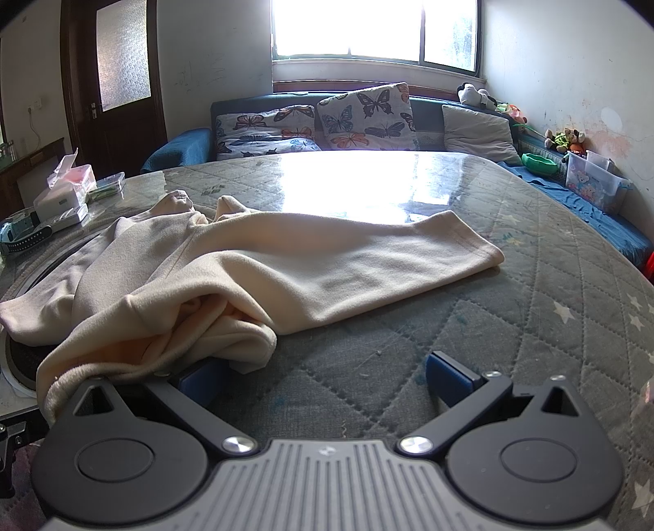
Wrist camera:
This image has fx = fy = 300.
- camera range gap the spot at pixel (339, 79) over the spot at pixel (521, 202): 73.7 inches
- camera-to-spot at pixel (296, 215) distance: 8.8 inches
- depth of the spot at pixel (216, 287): 5.0 inches
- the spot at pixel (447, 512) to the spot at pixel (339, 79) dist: 112.3 inches
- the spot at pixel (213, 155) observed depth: 63.7 inches
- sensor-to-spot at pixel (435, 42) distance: 85.1 inches
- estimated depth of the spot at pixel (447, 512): 1.5 inches
